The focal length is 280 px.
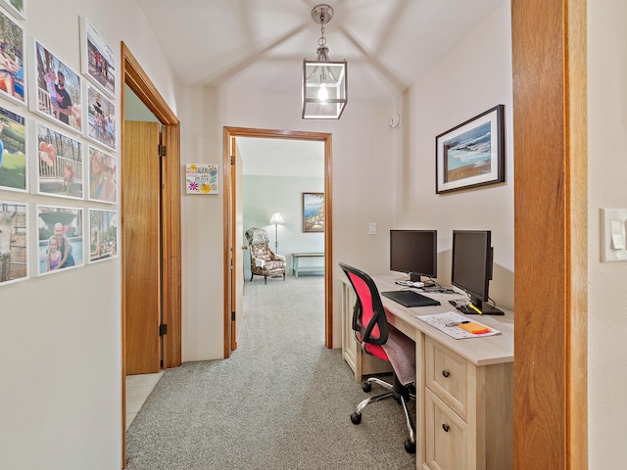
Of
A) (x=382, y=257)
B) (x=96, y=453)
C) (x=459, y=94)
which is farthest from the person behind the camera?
(x=382, y=257)

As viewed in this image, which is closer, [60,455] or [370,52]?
[60,455]

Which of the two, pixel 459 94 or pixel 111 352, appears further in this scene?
pixel 459 94

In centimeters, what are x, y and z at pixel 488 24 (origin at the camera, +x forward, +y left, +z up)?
(172, -106, 127)

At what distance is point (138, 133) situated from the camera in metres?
2.31

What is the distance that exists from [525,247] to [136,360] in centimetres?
273

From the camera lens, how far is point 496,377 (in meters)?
1.05

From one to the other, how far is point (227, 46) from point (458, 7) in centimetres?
150

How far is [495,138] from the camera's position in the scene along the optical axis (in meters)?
1.67

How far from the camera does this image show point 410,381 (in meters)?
1.52

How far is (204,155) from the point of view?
2527 mm

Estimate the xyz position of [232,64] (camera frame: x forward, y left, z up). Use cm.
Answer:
(224, 64, 134)

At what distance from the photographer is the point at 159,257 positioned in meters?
2.36

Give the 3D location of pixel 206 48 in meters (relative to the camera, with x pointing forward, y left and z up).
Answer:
(2.05, 0.77, 1.34)

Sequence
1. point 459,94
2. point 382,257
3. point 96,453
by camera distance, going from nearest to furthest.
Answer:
point 96,453
point 459,94
point 382,257

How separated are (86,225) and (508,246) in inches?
79.9

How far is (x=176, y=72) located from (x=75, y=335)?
7.01 feet

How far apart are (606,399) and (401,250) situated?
5.64 ft

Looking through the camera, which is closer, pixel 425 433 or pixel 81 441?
pixel 81 441

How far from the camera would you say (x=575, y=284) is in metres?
0.62

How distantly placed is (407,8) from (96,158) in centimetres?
183

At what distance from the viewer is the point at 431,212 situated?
2312 millimetres

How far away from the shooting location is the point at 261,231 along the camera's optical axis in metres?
6.34
